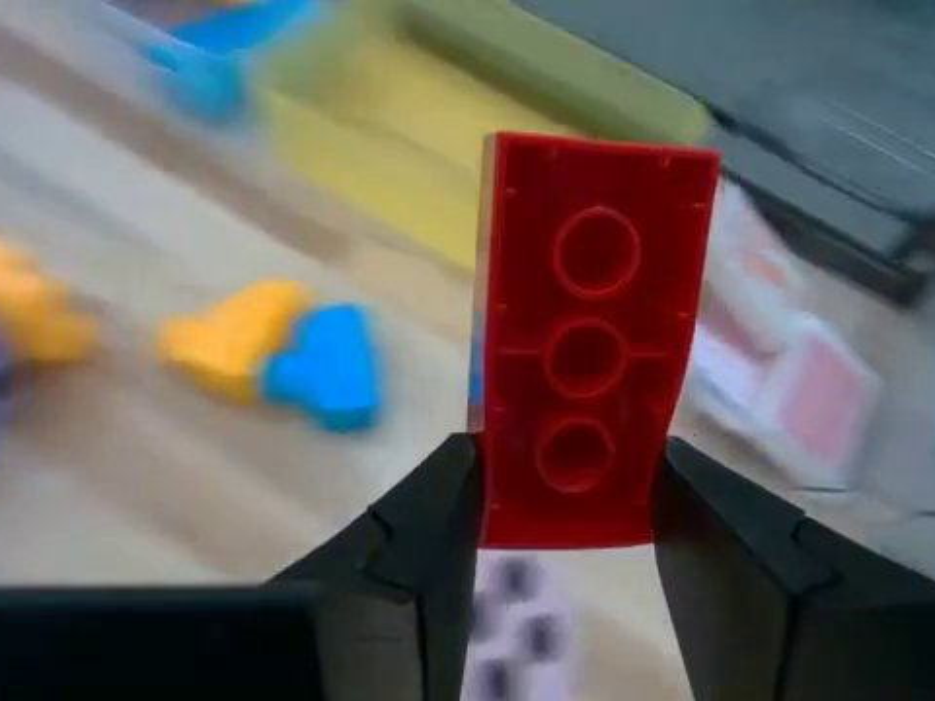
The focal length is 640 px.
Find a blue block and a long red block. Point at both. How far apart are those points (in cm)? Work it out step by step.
Blue block: at (322, 378), depth ≈ 32.7 cm
Long red block: at (595, 205), depth ≈ 9.3 cm
Gap in the image plane ≈ 11.3 cm
Depth gap = 32.7 - 9.3 = 23.4 cm
Straight-line distance = sqrt(gap in the image plane^2 + depth gap^2) = sqrt(11.3^2 + 23.4^2) = 26.0 cm
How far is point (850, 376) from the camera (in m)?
0.391
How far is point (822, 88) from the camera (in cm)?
212.0
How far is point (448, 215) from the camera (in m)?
0.382
